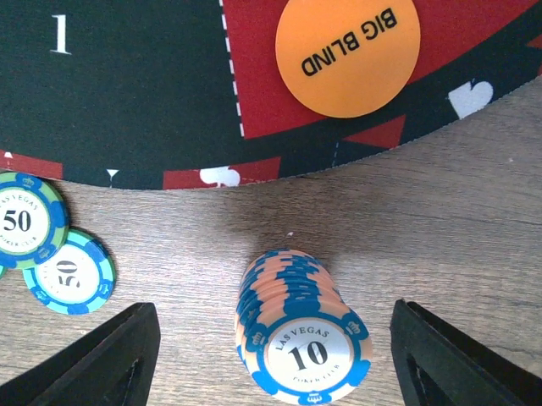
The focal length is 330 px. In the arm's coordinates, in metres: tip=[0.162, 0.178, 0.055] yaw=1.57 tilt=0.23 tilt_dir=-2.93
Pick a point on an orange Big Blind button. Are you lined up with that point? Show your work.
Orange Big Blind button: at (347, 52)
Going straight down, the gripper lands at: (275, 318)
Gap right in the picture ≈ 0.023 m
Gap up in the picture ≈ 0.080 m
Picture right, in the arm's axes = (cos(yaw), sin(yaw)) = (cos(1.57), sin(1.57)) = (0.001, 1.000)
Picture up, in the arm's axes = (-sin(yaw), cos(yaw)) = (-1.000, 0.001)
Move = gap right × picture right + gap up × picture up = 0.023 × (0.001, 1.000) + 0.080 × (-1.000, 0.001) = (-0.080, 0.023) m
New position = tip + move = (0.162, 0.178) + (-0.080, 0.023) = (0.082, 0.201) m
Distance to move = √((-0.080)² + 0.023²) = 0.083 m
Lined up (within 0.02 m)? 0.083 ≥ 0.02, so no
